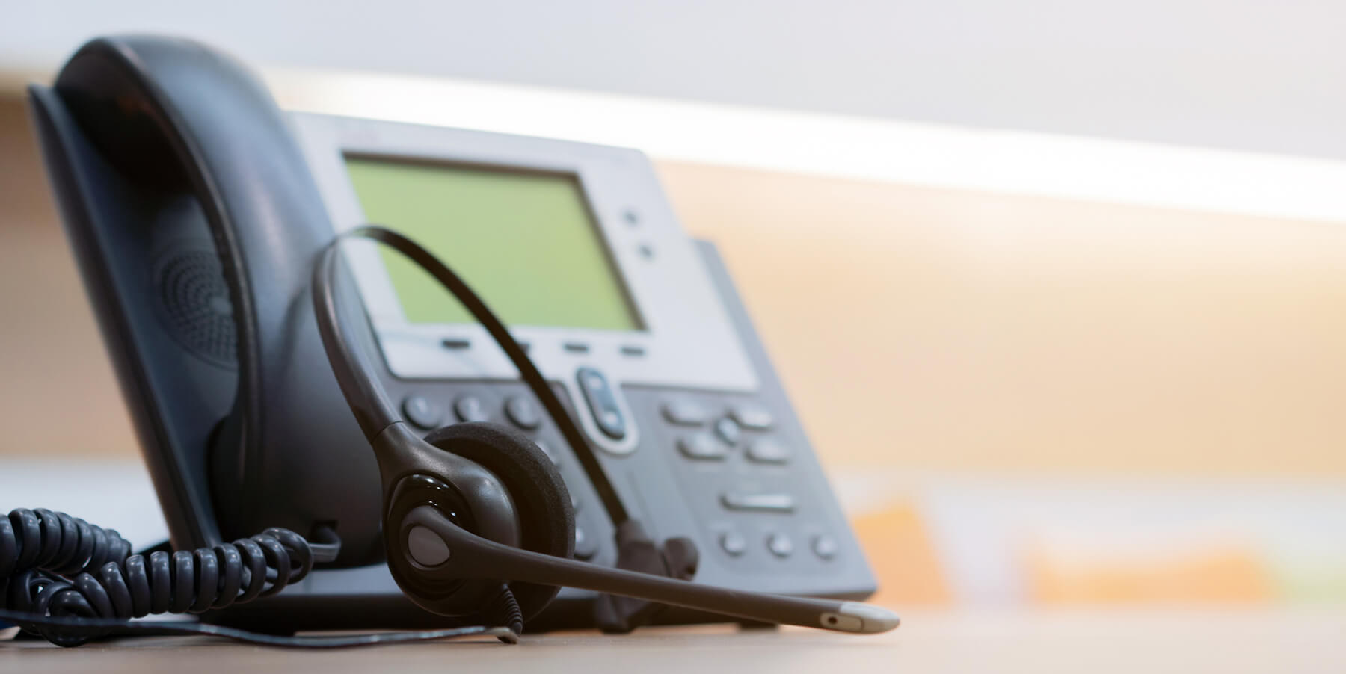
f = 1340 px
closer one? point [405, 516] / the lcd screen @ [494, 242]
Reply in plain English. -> Of the two, point [405, 516] and the lcd screen @ [494, 242], the one nearest the camera is point [405, 516].
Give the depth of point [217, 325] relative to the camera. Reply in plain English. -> The camera sees point [217, 325] at a depth of 37.5 centimetres.
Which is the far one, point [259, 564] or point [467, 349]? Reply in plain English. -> Comparing point [467, 349] and point [259, 564], the more distant object is point [467, 349].
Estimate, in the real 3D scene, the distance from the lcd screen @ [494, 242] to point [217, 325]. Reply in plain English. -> The distance of the lcd screen @ [494, 242] from point [217, 325] is about 12.0 centimetres.
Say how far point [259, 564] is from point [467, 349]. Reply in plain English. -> A straight line from point [259, 564] to point [467, 349] would be 12.3 centimetres long.
